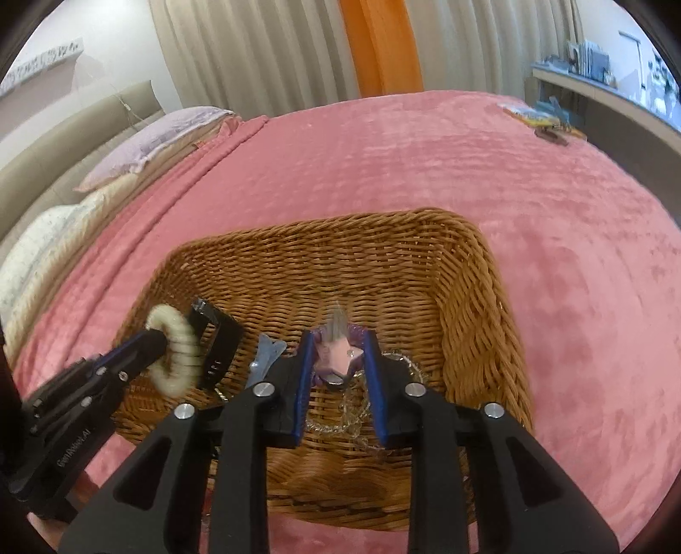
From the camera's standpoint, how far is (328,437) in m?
0.139

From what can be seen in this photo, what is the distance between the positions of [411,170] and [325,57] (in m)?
1.550

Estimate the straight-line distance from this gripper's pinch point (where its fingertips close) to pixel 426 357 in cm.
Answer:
6.8

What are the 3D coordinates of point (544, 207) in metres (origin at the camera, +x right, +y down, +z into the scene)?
(0.256, -0.086, 0.246)

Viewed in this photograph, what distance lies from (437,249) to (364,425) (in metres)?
0.129

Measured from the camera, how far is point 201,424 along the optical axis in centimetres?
6.3

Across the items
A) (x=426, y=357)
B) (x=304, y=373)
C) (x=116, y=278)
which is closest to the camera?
(x=304, y=373)

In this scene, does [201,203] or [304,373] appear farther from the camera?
[201,203]

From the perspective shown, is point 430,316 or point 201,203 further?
point 201,203

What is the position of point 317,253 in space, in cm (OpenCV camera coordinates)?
(-1.7, -1.8, 21.0)

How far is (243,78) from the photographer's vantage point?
1406 millimetres

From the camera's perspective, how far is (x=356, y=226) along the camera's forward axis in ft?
0.632

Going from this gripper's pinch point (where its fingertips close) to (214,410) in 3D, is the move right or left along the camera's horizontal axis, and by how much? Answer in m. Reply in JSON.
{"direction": "left", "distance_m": 0.042}

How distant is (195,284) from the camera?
24.9 centimetres

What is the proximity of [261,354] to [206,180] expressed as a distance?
0.608 metres

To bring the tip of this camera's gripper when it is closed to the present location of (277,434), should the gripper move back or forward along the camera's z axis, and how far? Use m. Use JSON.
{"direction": "back", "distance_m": 0.064}

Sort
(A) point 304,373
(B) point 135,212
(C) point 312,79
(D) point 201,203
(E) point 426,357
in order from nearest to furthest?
(A) point 304,373
(E) point 426,357
(D) point 201,203
(B) point 135,212
(C) point 312,79

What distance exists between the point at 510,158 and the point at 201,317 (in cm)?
49.1

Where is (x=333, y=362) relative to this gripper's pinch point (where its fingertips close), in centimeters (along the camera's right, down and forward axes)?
(-0.4, 0.8, 0.1)

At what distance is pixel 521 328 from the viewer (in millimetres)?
162

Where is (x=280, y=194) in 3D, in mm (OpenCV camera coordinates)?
(-95, -132, 402)

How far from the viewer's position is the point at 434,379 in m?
0.151

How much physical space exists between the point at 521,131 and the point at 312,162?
50.9cm

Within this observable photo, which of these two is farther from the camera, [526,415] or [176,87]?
[176,87]

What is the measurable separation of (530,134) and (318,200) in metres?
0.533

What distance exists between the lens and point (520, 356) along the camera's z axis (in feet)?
0.310

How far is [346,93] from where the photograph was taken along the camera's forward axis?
4.757 ft
